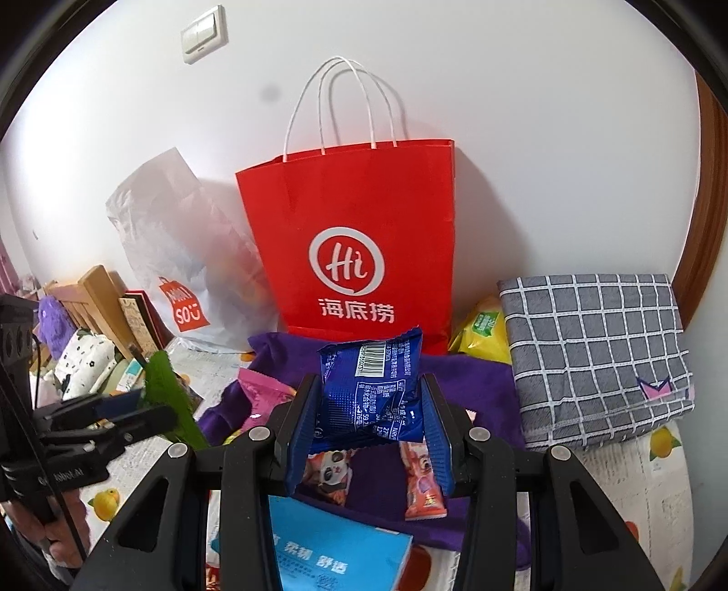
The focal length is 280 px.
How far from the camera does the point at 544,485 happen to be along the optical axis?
0.185 ft

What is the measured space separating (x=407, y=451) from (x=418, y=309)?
154mm

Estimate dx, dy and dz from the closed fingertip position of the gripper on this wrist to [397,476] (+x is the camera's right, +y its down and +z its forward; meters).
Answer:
(0.028, 0.134, 0.120)

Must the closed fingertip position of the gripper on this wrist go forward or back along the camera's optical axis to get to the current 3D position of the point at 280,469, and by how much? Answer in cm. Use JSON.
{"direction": "back", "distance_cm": 6.2}

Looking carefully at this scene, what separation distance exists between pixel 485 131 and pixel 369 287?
0.241m

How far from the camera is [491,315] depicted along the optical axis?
1.161 ft

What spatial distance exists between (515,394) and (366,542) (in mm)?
217

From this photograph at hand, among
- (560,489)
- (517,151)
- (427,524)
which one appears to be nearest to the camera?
(560,489)

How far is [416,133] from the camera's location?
0.957 ft

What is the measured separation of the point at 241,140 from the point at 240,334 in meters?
0.295

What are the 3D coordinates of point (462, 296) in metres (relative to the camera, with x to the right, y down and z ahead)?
(0.141, -0.019, 0.410)

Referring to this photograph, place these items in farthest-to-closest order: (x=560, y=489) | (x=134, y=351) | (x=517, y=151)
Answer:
1. (x=134, y=351)
2. (x=517, y=151)
3. (x=560, y=489)

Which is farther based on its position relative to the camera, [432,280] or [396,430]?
[432,280]

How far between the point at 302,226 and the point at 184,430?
8.82 inches

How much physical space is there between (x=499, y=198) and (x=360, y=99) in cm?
21.8

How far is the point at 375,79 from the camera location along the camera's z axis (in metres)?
0.253

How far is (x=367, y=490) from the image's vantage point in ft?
0.784

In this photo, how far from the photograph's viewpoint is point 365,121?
0.293 m

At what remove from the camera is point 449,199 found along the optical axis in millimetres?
234

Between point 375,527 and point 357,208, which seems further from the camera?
point 357,208

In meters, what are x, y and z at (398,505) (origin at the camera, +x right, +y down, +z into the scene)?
(0.028, 0.190, 0.223)

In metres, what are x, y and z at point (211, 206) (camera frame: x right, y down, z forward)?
(-0.216, -0.141, 0.321)

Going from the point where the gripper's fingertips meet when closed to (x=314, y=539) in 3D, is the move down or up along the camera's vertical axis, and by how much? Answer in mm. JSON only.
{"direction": "down", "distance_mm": 141}

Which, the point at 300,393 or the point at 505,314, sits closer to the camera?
the point at 300,393

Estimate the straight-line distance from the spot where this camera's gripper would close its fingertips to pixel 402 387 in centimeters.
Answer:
2.2

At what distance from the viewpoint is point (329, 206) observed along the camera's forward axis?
261 millimetres

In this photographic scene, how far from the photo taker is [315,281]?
1.068 feet
